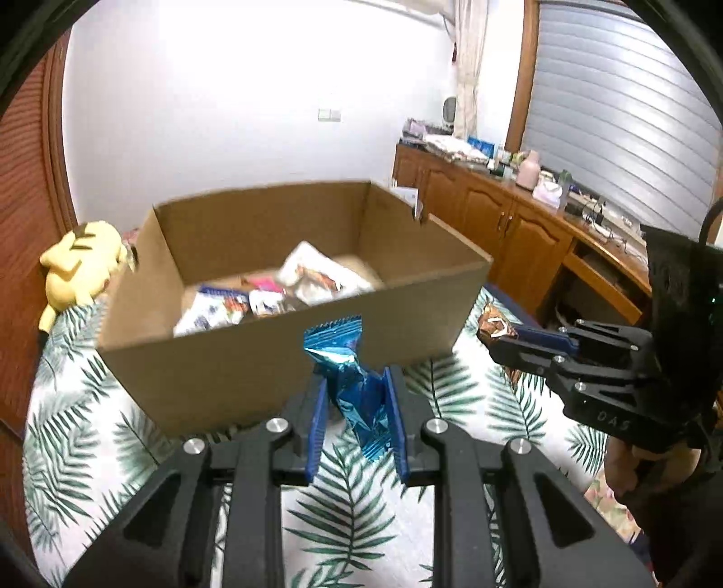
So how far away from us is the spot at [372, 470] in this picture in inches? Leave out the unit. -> 7.3
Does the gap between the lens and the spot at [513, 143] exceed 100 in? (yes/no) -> no
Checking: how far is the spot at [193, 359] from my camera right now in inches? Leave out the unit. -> 4.8
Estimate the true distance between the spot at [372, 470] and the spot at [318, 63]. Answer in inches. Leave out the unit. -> 81.2
